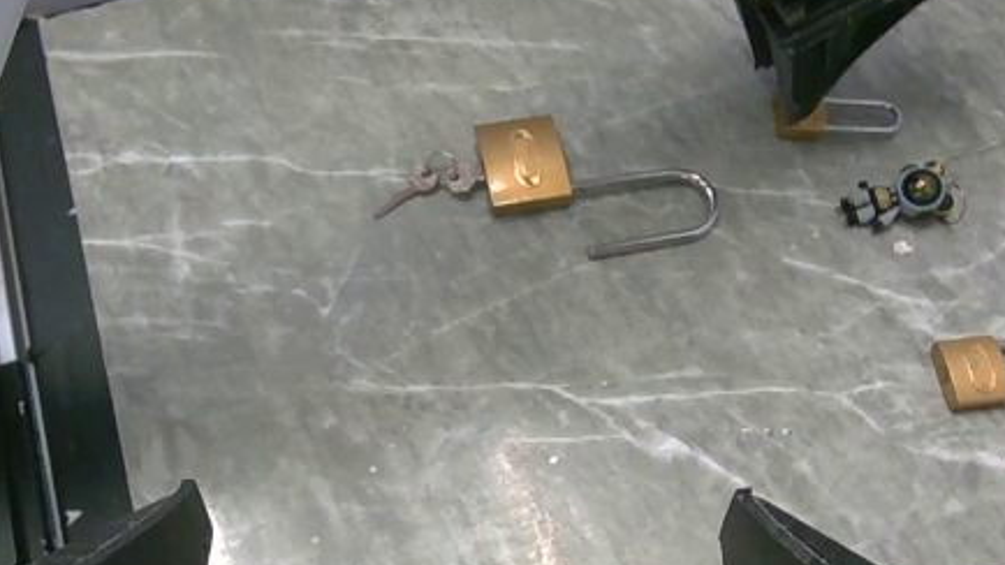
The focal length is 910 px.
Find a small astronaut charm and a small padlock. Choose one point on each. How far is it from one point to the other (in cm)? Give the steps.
Small astronaut charm: at (922, 191), depth: about 49.6 cm
Small padlock: at (973, 373), depth: about 46.1 cm
Offset across the image: about 10.2 cm
Depth offset = 49.6 - 46.1 = 3.5 cm
Total distance = sqrt(offset across the image^2 + depth offset^2) = sqrt(10.2^2 + 3.5^2) = 10.8 cm
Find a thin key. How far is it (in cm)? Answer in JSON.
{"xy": [422, 179], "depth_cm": 52.0}
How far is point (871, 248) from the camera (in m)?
0.504
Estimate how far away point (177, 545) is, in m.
0.136
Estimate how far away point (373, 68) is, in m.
0.553
